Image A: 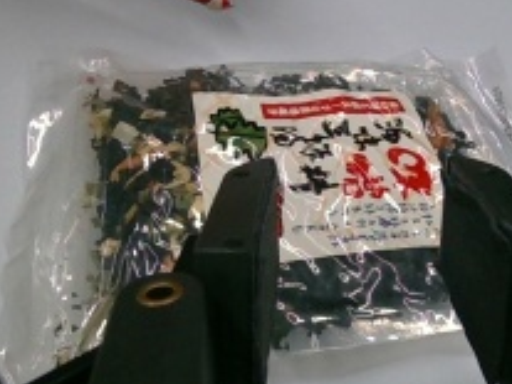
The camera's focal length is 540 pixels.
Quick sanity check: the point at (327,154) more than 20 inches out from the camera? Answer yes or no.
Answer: no
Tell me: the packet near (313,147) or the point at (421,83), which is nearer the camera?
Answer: the packet near (313,147)
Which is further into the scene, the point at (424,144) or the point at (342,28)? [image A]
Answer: the point at (342,28)
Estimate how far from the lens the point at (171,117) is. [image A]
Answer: approximately 10.6 inches
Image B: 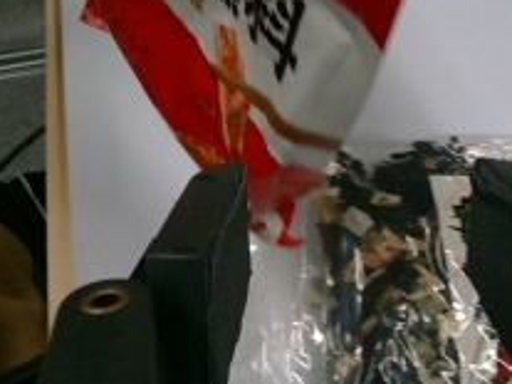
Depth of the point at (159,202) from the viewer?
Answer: approximately 10.6 inches
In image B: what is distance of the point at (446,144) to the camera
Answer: approximately 9.9 inches
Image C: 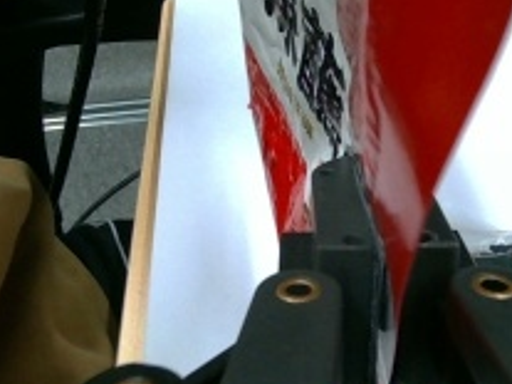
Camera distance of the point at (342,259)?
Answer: approximately 3.1 inches
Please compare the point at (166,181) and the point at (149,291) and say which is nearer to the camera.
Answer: the point at (149,291)
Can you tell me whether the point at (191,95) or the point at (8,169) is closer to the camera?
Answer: the point at (8,169)
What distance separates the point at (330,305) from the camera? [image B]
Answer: approximately 8.4 inches
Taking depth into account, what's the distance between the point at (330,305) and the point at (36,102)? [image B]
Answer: approximately 46.8 inches
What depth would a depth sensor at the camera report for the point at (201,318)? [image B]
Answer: approximately 2.9 inches
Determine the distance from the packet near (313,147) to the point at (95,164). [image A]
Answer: approximately 4.1 inches
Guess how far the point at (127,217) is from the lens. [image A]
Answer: approximately 9.5 inches
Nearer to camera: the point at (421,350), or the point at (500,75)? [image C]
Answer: the point at (421,350)
